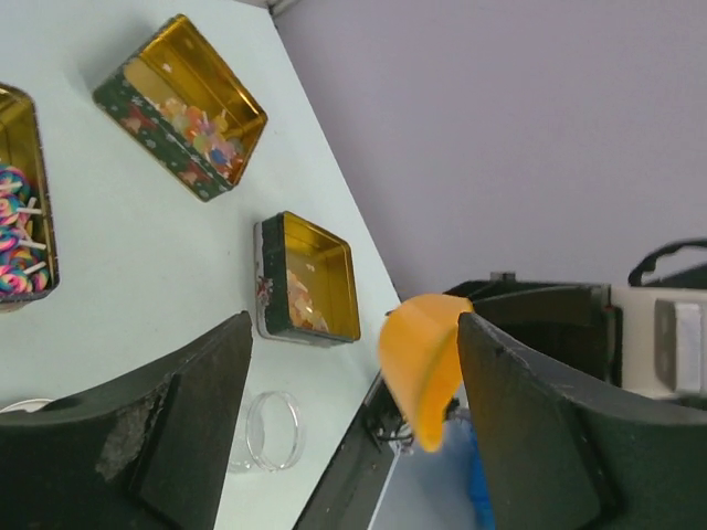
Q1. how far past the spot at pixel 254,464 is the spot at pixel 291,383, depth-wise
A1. The spot at pixel 291,383 is 10.0 cm farther back.

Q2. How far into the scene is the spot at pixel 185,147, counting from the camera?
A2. That's 48.3 cm.

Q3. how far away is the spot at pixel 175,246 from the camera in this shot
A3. 49.0 cm.

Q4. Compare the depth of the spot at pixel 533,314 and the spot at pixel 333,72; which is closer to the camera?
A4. It looks like the spot at pixel 533,314 is nearer.

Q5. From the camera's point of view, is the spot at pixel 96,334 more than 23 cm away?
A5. yes

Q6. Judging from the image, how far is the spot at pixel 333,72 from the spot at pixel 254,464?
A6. My estimate is 77.3 cm.

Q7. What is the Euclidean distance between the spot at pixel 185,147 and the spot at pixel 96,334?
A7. Estimated: 22.1 cm.

